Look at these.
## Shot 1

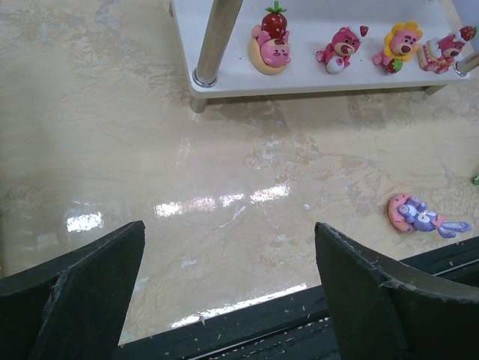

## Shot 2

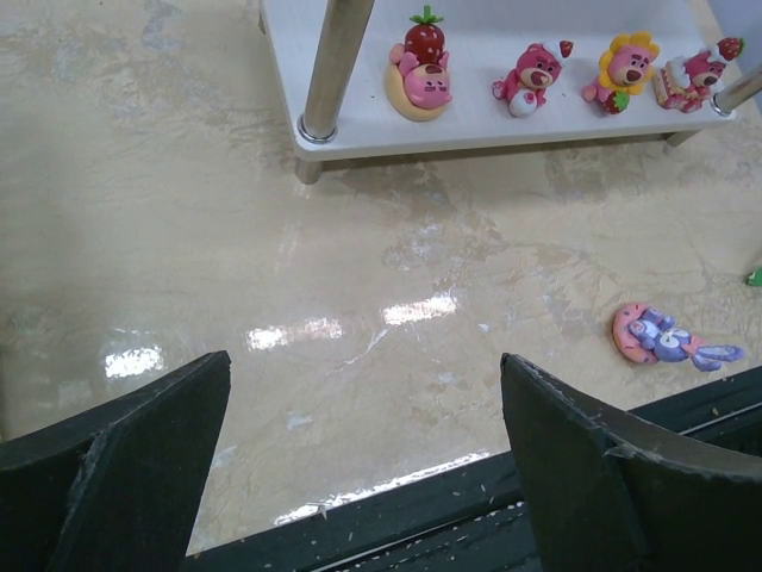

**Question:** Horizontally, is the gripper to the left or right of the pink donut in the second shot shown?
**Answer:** left

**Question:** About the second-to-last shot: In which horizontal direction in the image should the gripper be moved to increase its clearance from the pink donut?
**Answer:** left

